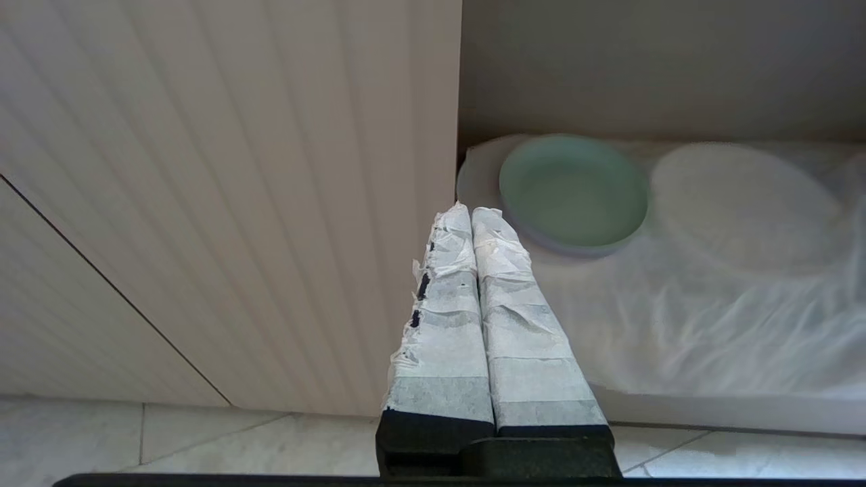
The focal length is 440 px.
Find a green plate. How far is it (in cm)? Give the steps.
Position in the image: (572, 187)
Opposite edges: (499, 188), (648, 200)
Span in pixels = √((648 − 499)² + (200 − 188)²) = 149 px
Real span ≈ 19.6 cm
Depth = focal length × real span ÷ span in pixels = 440 × 19.6 ÷ 149 = 57.9 cm
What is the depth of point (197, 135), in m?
0.34
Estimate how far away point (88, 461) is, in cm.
82.7
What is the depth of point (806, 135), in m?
0.73
